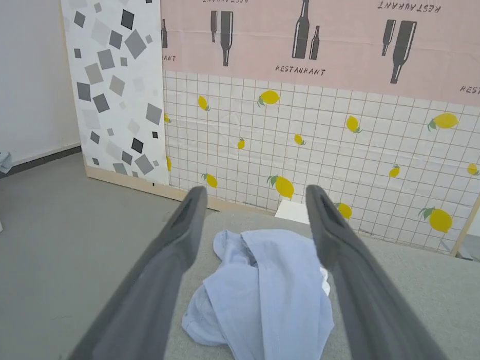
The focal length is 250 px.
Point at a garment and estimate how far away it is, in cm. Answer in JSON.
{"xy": [267, 298], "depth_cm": 29.3}
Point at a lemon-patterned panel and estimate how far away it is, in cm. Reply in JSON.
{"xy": [329, 138], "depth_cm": 94.3}
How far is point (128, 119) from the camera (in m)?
1.211
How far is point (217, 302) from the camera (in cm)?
30.2
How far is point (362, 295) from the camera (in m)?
0.065
